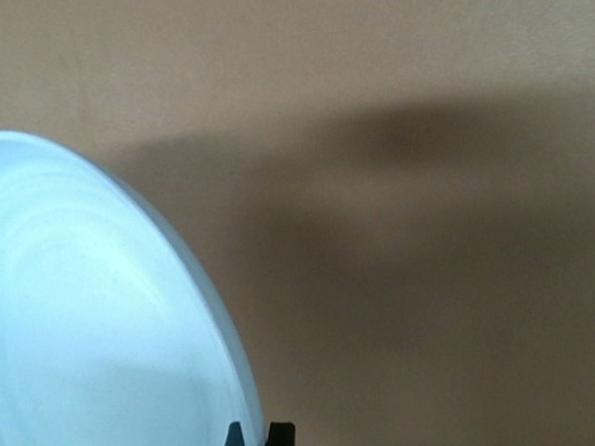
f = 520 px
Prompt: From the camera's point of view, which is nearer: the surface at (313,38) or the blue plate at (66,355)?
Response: the blue plate at (66,355)

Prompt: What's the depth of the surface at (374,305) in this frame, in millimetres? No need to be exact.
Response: 273 millimeters

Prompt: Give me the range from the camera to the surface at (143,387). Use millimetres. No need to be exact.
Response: 203 millimeters

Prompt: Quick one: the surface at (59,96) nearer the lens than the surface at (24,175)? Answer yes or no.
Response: no

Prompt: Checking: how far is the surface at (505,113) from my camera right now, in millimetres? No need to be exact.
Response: 228 millimeters

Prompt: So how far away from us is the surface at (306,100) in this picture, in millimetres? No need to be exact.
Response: 262 millimeters

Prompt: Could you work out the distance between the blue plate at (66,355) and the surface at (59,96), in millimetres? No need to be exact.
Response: 178 millimeters

